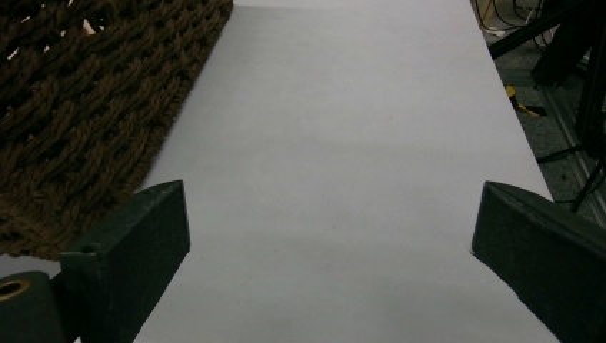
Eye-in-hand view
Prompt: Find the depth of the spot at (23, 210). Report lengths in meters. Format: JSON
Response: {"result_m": 0.105}

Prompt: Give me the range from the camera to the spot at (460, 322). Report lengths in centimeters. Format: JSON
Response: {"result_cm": 11.7}

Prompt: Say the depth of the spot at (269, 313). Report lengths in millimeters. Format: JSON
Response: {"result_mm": 122}

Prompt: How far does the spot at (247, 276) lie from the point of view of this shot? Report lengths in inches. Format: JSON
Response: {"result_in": 5.2}

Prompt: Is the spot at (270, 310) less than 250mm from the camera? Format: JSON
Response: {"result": true}

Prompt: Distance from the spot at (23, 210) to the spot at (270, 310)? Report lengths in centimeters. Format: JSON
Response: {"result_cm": 9.4}

